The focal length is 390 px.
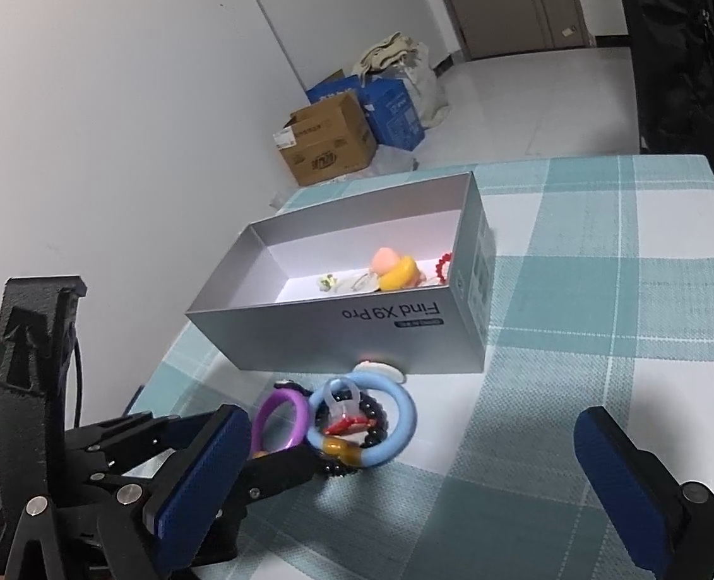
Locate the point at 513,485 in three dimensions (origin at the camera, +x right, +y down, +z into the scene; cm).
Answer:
(6.2, 8.2, 13.7)

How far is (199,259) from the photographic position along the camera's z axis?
1.093 meters

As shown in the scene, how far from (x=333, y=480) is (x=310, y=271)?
17.8 cm

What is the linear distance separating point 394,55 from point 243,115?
0.612 m

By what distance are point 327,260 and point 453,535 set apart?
0.216m

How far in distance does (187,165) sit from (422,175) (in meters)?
0.896

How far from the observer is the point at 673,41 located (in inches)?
9.30

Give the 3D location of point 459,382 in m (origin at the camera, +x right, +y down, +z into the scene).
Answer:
(0.051, 0.047, 0.187)

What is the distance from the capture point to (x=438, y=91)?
1.521m

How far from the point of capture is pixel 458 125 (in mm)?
1451

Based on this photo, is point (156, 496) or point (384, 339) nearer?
point (156, 496)

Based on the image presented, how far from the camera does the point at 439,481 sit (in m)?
0.154

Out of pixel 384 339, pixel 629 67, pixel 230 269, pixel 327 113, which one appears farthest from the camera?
pixel 629 67

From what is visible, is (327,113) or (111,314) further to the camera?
(327,113)

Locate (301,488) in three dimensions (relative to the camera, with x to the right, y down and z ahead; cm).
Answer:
(-3.2, 10.2, 18.3)

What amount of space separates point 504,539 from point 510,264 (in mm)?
163

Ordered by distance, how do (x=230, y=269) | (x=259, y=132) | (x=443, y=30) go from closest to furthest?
1. (x=230, y=269)
2. (x=259, y=132)
3. (x=443, y=30)

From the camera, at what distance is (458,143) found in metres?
1.328

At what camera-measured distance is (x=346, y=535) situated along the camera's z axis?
0.504ft

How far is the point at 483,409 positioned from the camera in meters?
0.170

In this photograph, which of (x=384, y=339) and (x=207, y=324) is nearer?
(x=384, y=339)

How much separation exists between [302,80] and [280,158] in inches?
13.51

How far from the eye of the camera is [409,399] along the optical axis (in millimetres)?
186
